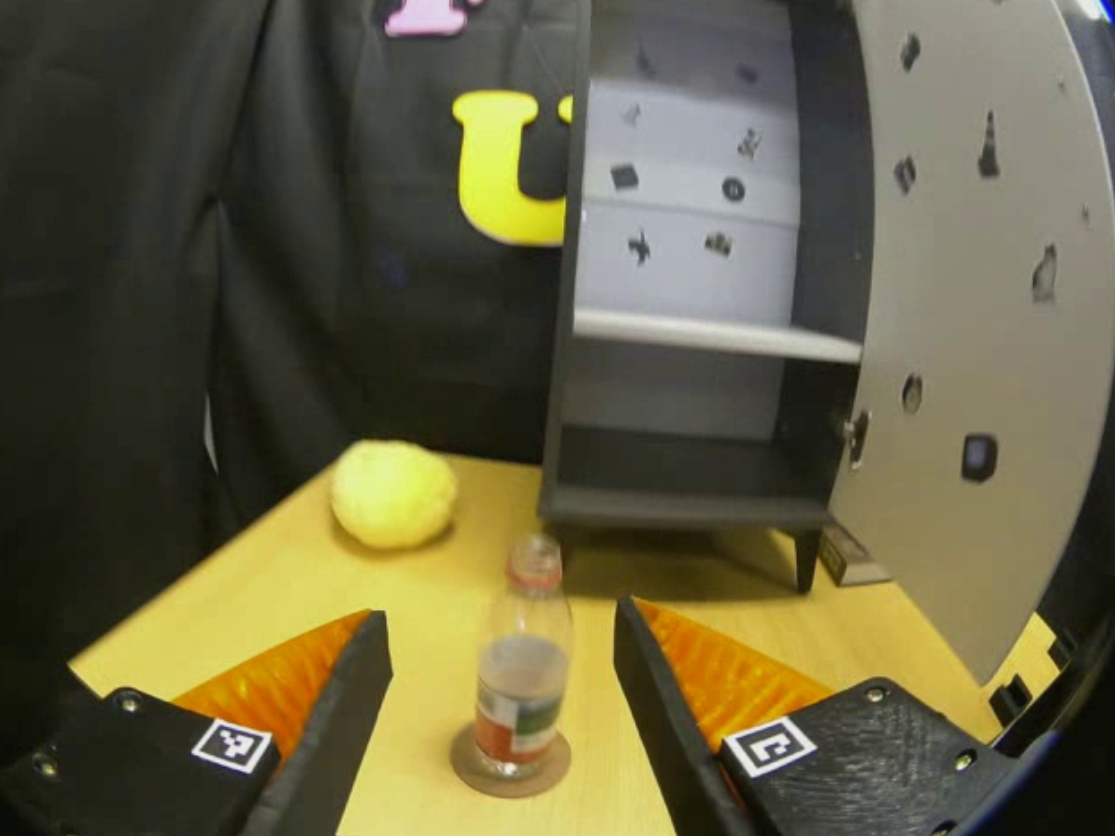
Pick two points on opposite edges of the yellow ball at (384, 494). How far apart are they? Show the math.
Actual size ~ 16.1 cm
Edges: (328, 494), (459, 494)
Size in pixels = 459 - 328 = 131 px
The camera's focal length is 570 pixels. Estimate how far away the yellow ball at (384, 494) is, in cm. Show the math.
Depth = focal length * actual size / size in pixels = 570 * 16.1 / 131 = 70.1 cm
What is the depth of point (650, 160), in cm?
78.2
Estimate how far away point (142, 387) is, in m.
1.033
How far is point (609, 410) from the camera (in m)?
0.832
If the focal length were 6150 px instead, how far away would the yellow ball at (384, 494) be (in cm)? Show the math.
Depth = focal length * actual size / size in pixels = 6150 * 16.1 / 131 = 755.8 cm
